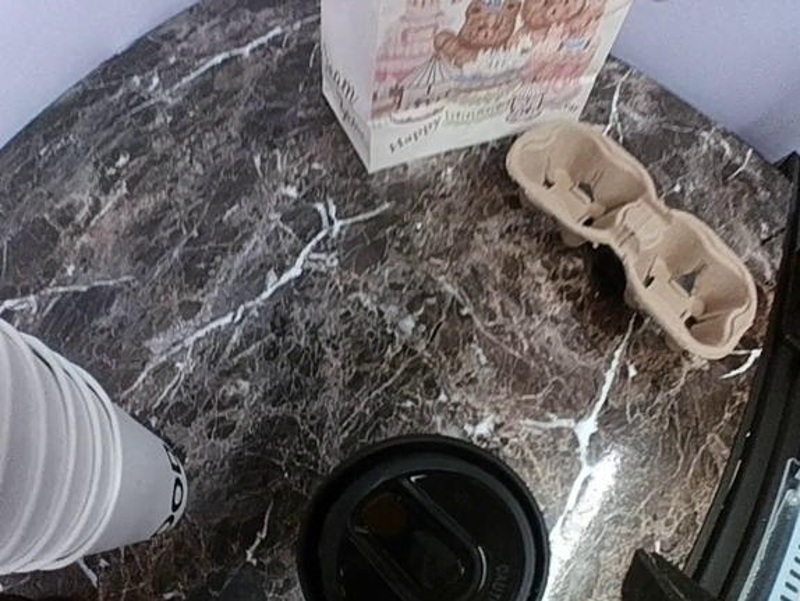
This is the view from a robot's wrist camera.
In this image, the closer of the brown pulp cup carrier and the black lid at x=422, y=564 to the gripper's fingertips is the black lid.
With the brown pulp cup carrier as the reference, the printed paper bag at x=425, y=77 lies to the left in the picture.
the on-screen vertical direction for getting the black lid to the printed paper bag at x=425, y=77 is up
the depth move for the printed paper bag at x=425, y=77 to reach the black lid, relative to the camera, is closer
